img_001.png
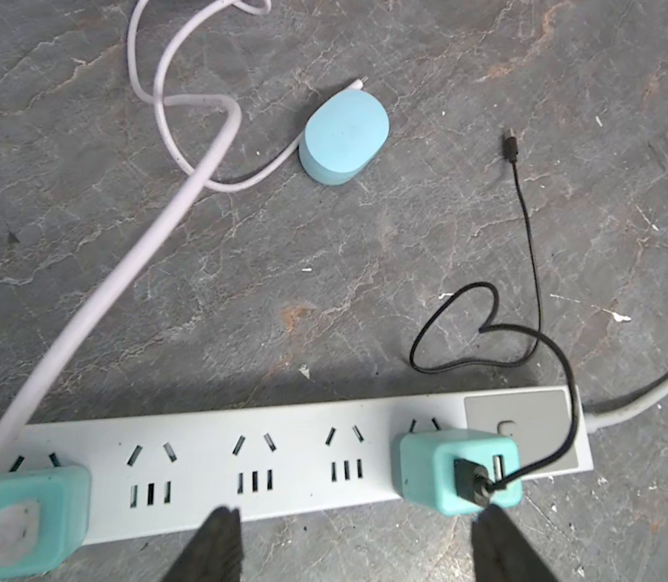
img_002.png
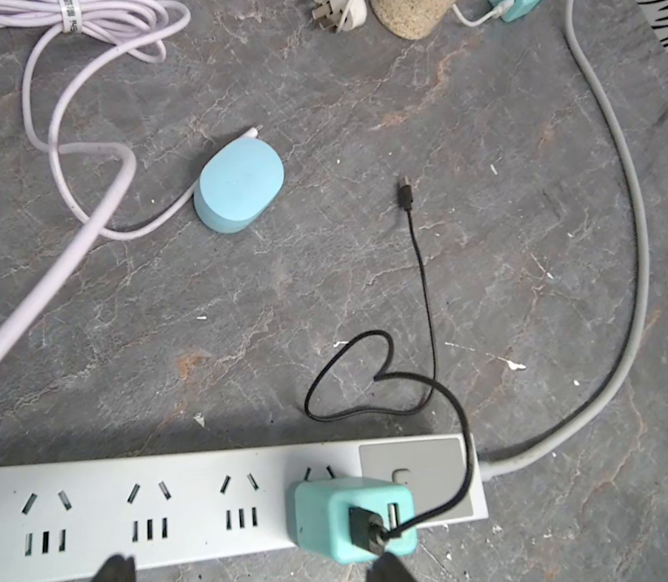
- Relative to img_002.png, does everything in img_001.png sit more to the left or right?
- right
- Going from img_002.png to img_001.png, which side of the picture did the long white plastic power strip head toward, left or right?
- right
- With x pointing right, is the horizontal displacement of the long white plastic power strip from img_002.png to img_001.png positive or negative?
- positive
